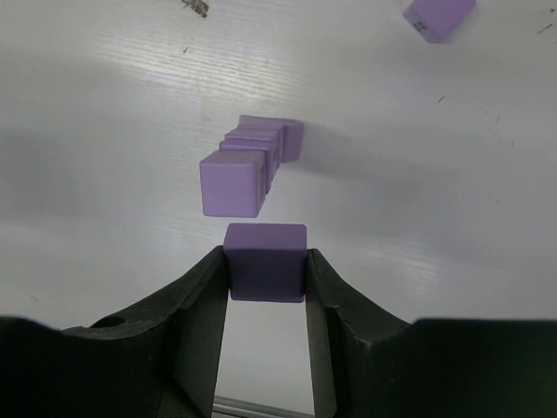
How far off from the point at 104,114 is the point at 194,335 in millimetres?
284

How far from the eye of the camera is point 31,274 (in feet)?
1.24

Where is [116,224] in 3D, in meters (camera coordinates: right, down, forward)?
(-0.154, 0.015, 0.347)

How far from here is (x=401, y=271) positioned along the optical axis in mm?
331

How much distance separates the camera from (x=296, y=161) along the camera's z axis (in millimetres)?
308

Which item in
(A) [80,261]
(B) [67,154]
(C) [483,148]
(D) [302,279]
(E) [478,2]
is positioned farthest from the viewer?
(A) [80,261]

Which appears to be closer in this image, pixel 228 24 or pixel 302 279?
pixel 302 279

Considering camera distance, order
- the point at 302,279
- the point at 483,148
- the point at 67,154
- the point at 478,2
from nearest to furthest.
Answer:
the point at 302,279 < the point at 478,2 < the point at 483,148 < the point at 67,154

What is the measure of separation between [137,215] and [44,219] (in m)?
0.10

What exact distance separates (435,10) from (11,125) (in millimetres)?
356

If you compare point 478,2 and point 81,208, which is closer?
point 478,2

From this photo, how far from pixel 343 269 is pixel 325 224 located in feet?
0.15

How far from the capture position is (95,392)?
0.159ft

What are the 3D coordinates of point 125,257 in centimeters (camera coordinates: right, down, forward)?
(-14.9, 4.7, 35.8)

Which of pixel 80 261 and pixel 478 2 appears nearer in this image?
pixel 478 2

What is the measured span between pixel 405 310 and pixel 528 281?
0.11 m

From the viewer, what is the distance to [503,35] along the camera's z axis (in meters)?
0.26

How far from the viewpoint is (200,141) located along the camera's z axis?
1.024 ft

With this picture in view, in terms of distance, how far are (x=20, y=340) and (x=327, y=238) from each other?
302mm

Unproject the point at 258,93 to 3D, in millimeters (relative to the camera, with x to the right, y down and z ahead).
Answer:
(-16, -92, 294)

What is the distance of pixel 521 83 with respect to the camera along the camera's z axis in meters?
0.27

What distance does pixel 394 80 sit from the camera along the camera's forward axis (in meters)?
0.28

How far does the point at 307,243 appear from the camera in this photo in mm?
333
